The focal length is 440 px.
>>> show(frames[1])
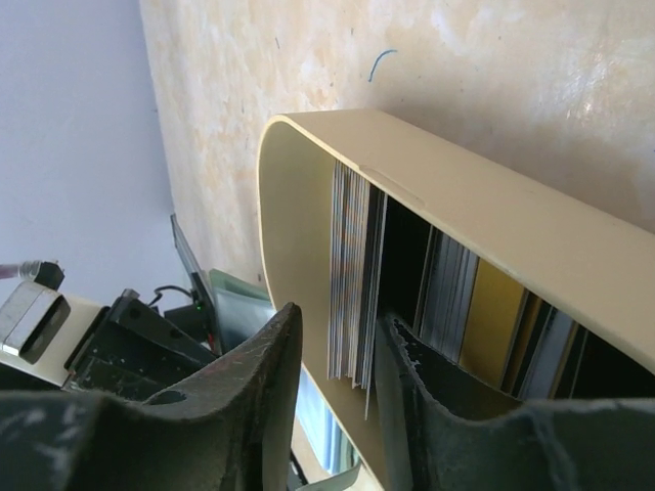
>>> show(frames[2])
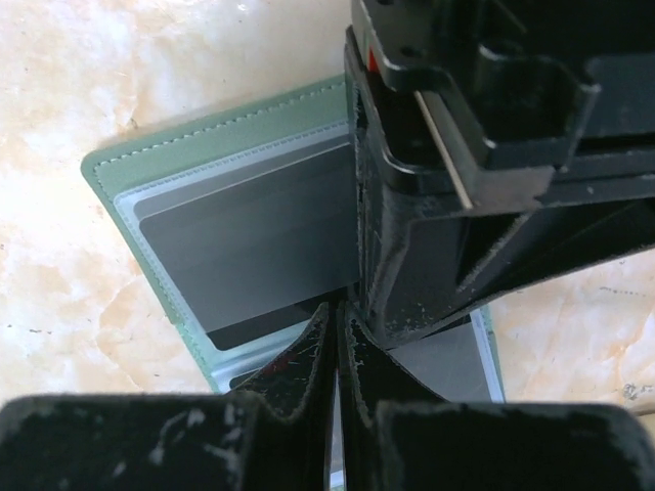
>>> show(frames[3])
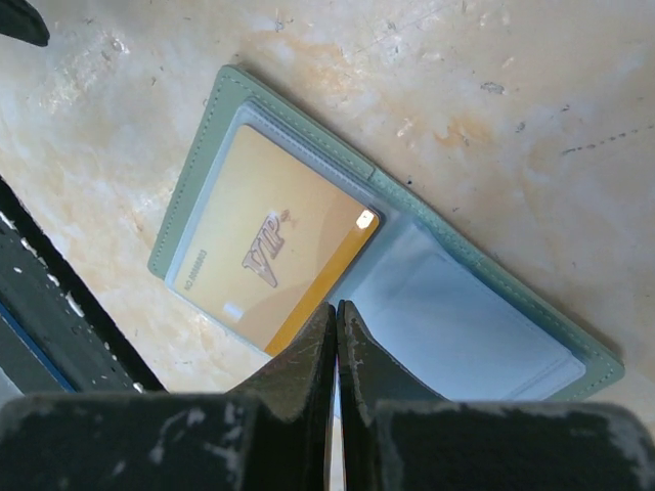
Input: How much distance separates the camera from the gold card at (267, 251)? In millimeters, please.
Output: 161 mm
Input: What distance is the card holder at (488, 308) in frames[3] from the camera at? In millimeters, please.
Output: 140 mm
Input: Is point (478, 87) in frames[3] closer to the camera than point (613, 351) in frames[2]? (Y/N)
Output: Y
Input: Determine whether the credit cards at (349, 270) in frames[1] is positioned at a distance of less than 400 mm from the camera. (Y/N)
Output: Y
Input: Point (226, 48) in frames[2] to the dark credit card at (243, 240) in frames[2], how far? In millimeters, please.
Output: 53 mm
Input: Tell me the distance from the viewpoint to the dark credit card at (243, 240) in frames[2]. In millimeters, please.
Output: 134 mm
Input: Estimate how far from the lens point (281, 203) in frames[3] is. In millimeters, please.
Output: 149 mm
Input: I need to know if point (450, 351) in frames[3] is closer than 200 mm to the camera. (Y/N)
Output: Y
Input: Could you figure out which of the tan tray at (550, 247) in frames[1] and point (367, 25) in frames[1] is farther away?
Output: point (367, 25) in frames[1]
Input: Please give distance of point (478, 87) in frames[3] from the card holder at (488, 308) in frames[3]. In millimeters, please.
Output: 68 mm
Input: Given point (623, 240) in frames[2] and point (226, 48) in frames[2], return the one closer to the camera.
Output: point (623, 240) in frames[2]
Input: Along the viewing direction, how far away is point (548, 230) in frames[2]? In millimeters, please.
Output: 96 mm
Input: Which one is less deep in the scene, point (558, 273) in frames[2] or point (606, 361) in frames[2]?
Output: point (558, 273) in frames[2]
